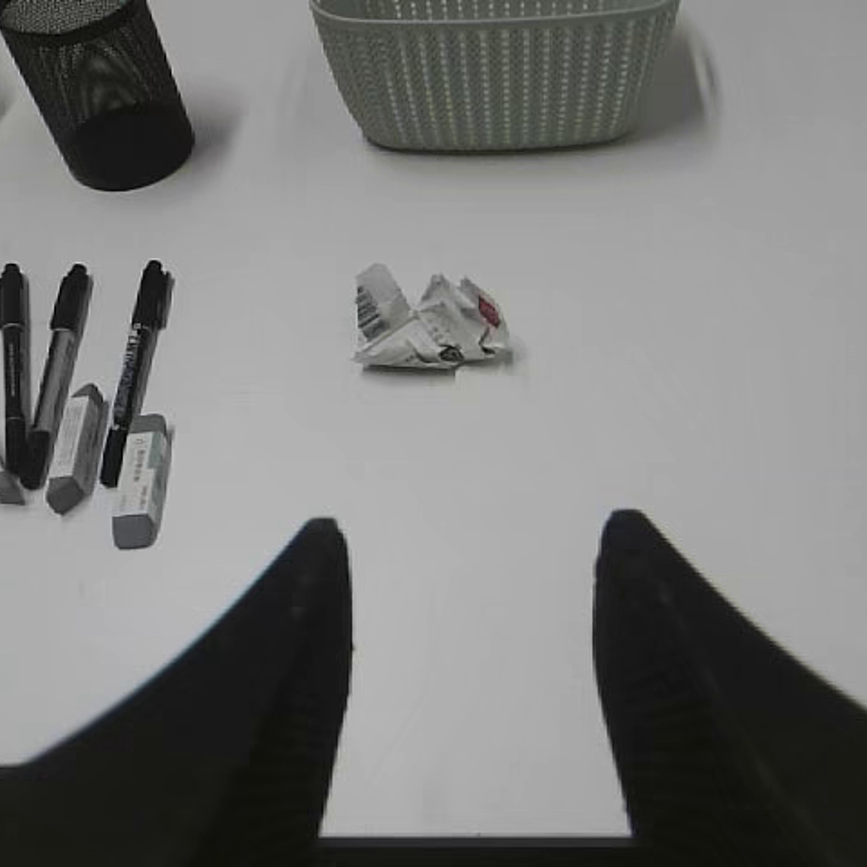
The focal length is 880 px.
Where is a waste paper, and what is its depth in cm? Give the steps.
Pixel: (430, 324)
Edge pixels: (355, 316), (503, 320)
Apparent span = sqrt((503 - 355)^2 + (320 - 316)^2) = 148 px
Actual span: about 7.1 cm
Distance = focal length * actual span / apparent span = 880 * 7.1 / 148 = 42.2 cm
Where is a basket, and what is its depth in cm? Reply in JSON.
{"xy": [499, 74], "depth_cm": 46.1}
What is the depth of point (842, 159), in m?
0.487
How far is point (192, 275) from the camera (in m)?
0.463
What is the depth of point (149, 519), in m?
0.368
